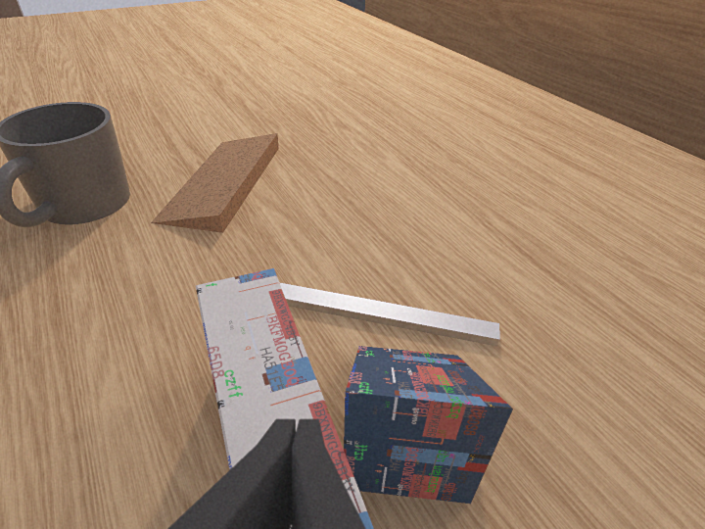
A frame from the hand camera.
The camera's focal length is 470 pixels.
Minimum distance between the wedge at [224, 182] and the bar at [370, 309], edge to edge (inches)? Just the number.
2

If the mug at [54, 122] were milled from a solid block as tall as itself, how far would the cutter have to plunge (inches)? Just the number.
2

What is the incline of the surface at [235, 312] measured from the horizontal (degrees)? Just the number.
0

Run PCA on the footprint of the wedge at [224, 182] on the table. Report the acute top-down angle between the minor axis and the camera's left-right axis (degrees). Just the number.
9

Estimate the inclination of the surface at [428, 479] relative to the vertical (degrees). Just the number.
0

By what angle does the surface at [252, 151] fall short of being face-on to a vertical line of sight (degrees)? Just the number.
15

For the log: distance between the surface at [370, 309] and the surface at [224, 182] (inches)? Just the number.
7

